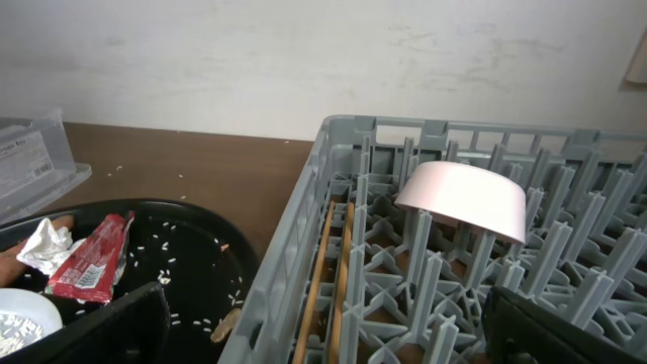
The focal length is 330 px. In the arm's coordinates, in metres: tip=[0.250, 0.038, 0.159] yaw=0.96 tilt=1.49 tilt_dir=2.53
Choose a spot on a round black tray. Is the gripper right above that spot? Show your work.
Round black tray: pixel (212, 273)
Where the gripper would land: below the picture
Offset right in the picture ≈ -0.110 m
Offset up in the picture ≈ 0.177 m
Picture right, in the arm's axes = (cos(yaw), sin(yaw)) = (cos(0.96), sin(0.96)) = (0.574, 0.819)
Picture up, in the arm's axes = (-sin(yaw), cos(yaw)) = (-0.819, 0.574)
Move = offset right × picture right + offset up × picture up = -0.110 × (0.574, 0.819) + 0.177 × (-0.819, 0.574) = (-0.208, 0.012) m
Target = tip + move = (0.250, 0.038) + (-0.208, 0.012) = (0.042, 0.050) m
Length of the move = √((-0.208)² + 0.012²) = 0.208 m
Lined up (within 0.02 m)? 0.208 ≥ 0.02, so no
